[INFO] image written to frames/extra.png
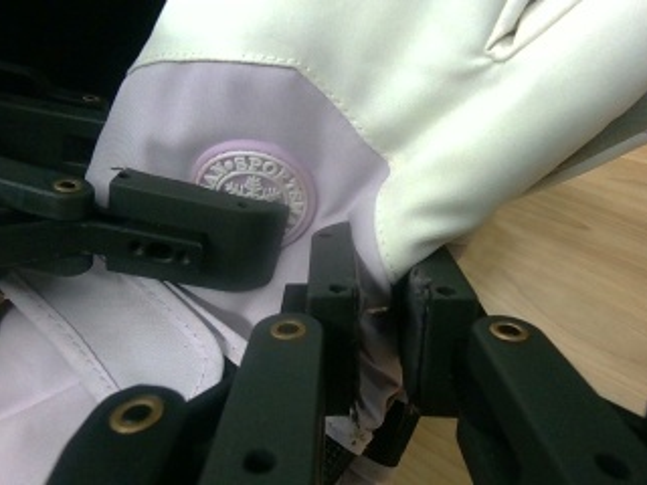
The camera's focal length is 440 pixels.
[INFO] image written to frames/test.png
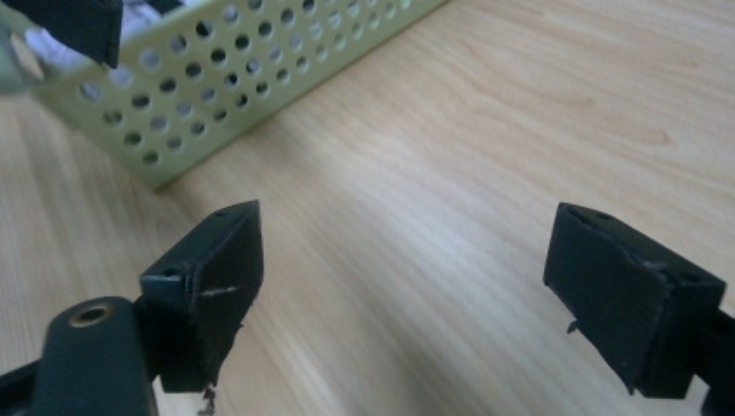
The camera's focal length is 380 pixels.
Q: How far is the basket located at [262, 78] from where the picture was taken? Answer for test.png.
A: 22.1 centimetres
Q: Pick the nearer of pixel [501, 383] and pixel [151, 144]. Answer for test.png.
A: pixel [501, 383]
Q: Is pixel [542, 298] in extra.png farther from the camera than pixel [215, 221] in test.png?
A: yes
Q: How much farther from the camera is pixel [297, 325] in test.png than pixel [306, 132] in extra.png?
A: 7.7 centimetres
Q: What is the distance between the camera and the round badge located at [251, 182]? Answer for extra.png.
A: 9.1 centimetres
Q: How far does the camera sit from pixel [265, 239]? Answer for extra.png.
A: 8.9 centimetres
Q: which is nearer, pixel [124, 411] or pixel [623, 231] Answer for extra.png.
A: pixel [124, 411]
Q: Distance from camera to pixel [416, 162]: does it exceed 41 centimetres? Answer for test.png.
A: no
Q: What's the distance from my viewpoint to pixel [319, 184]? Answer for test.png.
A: 20.6 centimetres
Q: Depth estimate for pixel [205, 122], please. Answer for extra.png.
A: 8.6 centimetres
